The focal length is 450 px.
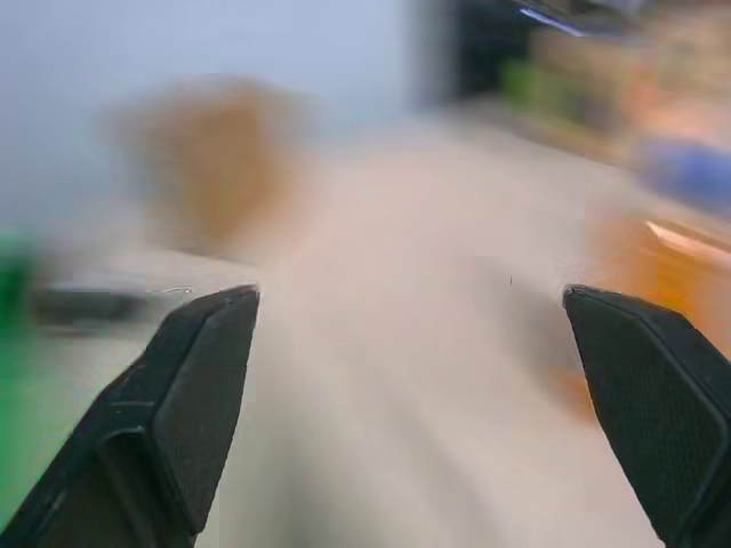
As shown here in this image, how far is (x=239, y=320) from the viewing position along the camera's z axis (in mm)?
89

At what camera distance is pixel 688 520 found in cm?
6.2

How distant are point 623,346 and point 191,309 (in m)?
0.076

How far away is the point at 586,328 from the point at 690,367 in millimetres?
29

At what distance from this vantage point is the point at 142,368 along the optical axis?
0.065 meters

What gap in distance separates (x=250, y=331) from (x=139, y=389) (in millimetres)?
37

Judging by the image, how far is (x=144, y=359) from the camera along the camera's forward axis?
0.067 m

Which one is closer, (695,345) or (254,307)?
(695,345)

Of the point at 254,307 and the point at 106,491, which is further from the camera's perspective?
the point at 254,307

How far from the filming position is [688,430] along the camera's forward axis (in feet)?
0.203

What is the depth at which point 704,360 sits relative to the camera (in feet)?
0.213

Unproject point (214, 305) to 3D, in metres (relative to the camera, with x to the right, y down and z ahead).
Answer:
(-0.027, 0.005, 0.081)

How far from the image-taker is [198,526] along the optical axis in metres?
0.068

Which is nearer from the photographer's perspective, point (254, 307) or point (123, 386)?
point (123, 386)

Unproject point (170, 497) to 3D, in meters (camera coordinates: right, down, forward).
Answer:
(-0.027, 0.031, 0.062)

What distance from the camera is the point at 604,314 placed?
0.280 ft

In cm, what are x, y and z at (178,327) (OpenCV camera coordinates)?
(-3.0, 0.8, 7.3)

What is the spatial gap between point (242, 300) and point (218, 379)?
0.063 feet

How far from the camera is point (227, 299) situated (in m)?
0.085

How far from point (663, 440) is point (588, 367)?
0.082 ft
